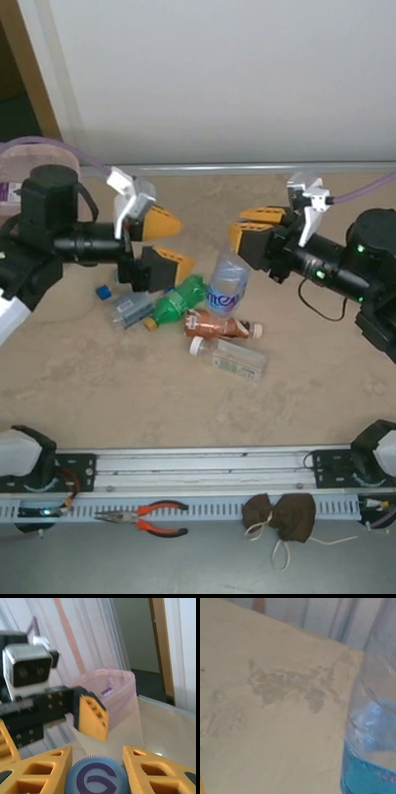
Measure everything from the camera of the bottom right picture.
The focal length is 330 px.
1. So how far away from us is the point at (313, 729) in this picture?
588 millimetres or so.
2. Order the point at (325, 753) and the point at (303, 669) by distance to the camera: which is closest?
The closer one is the point at (325, 753).
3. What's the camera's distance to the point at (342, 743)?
I'd say 577 millimetres.
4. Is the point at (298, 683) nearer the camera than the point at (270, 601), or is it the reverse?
The point at (298, 683) is closer to the camera.
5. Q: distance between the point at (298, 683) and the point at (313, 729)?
I'd say 106 millimetres.
